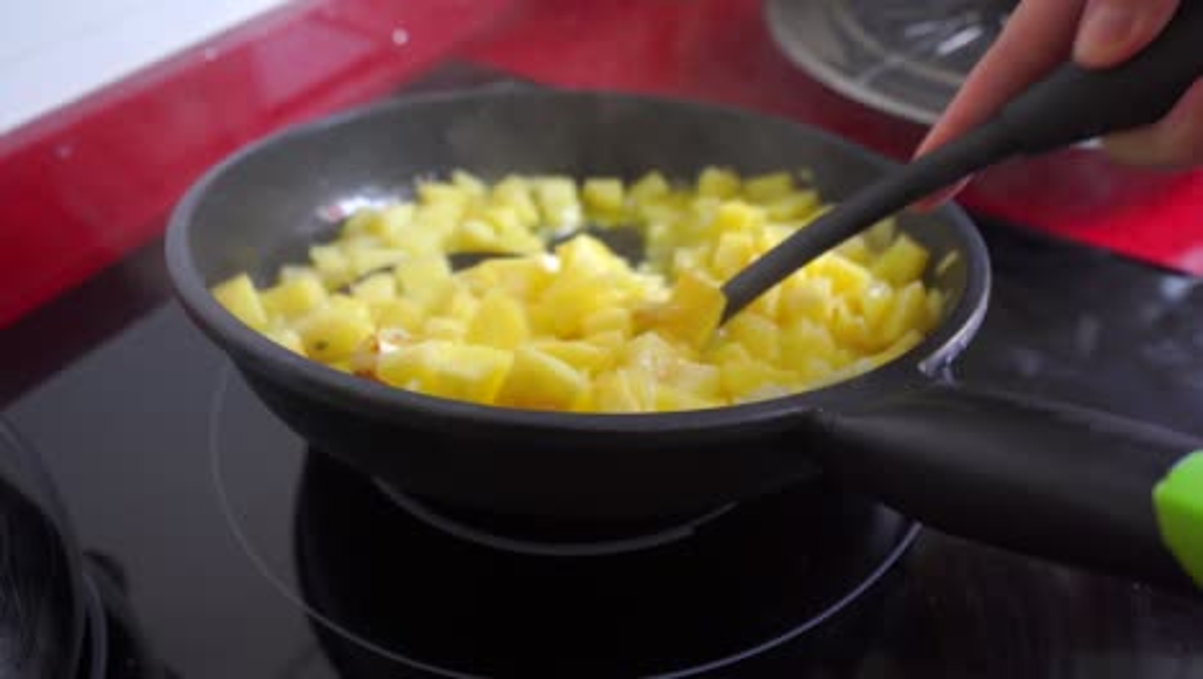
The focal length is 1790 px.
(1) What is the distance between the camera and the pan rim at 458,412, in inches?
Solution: 21.3 in
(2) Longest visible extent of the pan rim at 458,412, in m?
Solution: 0.255 m
